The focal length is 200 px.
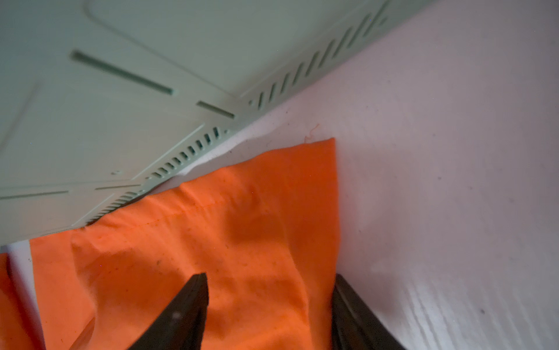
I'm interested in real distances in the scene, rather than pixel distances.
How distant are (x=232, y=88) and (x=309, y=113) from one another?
0.139 ft

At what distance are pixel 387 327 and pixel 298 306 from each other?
0.040 metres

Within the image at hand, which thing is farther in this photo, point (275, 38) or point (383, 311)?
point (383, 311)

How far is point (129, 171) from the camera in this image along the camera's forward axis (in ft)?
0.335

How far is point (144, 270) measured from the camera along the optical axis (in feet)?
0.465

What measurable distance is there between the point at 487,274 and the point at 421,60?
0.269 feet

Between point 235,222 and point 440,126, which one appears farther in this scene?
point 235,222

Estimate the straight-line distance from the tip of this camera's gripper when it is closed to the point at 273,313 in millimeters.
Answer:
20

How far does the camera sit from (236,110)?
9.1 centimetres

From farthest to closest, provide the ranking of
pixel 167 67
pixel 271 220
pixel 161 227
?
1. pixel 161 227
2. pixel 271 220
3. pixel 167 67

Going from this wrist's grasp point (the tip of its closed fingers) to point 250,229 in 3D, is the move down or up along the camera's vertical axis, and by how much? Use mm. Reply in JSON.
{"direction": "up", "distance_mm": 23}

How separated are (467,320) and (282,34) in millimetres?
121

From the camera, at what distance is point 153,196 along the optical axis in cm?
13.1

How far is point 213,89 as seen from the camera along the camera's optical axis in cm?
7.0

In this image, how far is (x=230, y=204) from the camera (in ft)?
0.372

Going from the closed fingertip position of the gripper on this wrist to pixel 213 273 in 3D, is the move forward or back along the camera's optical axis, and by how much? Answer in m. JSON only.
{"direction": "forward", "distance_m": 0.022}

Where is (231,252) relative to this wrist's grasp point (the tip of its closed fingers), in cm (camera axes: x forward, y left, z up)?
(1.7, 2.5, 0.9)

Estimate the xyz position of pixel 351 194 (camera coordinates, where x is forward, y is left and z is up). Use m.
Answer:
(0.093, -0.037, -0.009)

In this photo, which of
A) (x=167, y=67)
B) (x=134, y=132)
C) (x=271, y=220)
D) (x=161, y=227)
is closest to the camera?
(x=167, y=67)

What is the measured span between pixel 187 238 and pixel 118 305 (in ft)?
0.253

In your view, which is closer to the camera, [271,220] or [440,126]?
[440,126]

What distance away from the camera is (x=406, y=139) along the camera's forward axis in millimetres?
83

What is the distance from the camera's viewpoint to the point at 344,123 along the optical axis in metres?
0.093

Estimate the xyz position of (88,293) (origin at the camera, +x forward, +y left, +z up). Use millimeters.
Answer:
(150, 142, -85)

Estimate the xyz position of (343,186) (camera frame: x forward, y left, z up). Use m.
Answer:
(0.094, -0.034, -0.005)

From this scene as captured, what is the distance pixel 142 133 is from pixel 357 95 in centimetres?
9.3

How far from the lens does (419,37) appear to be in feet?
0.263
